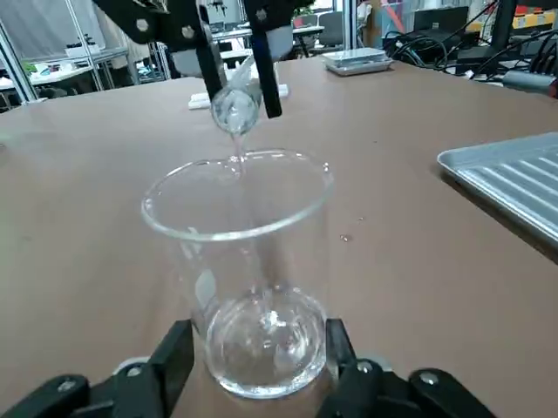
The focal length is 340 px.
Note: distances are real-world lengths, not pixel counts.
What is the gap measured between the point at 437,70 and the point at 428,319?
75.5 centimetres

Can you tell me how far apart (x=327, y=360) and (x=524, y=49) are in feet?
3.35

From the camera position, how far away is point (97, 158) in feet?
1.71

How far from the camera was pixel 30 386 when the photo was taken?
0.592ft

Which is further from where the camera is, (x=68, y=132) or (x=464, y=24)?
(x=464, y=24)

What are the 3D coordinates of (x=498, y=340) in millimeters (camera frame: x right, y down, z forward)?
(111, 66, 170)

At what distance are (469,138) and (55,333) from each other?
45.0cm

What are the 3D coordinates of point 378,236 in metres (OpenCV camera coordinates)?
(0.076, 0.020, 0.258)

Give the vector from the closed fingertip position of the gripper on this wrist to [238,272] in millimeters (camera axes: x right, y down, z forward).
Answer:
(-12, -24, 13)

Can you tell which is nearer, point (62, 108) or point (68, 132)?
point (68, 132)

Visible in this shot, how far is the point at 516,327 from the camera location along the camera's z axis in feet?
0.57

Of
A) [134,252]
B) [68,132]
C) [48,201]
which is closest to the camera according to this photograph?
[134,252]

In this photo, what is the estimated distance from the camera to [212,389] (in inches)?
6.53

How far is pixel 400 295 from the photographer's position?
0.20 m

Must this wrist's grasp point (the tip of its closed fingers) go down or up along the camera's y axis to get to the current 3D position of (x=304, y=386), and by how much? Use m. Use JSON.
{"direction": "down", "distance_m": 0.030}

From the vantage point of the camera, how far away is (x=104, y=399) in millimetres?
97

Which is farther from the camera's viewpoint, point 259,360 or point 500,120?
point 500,120

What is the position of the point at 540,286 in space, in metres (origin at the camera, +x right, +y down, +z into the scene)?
(0.153, 0.045, 0.197)

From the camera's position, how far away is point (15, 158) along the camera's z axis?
1.892ft

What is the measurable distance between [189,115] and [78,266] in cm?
48.2

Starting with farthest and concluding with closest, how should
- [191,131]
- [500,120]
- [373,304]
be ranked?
[191,131] > [500,120] > [373,304]

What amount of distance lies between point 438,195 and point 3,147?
76.9 centimetres

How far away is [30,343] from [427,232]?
10.92 inches

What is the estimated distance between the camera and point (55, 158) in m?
0.54

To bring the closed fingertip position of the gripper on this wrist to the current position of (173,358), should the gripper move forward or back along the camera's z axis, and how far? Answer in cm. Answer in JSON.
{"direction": "back", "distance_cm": 3.6}

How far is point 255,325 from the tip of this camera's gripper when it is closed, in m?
0.03

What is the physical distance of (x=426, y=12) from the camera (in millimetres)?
1051
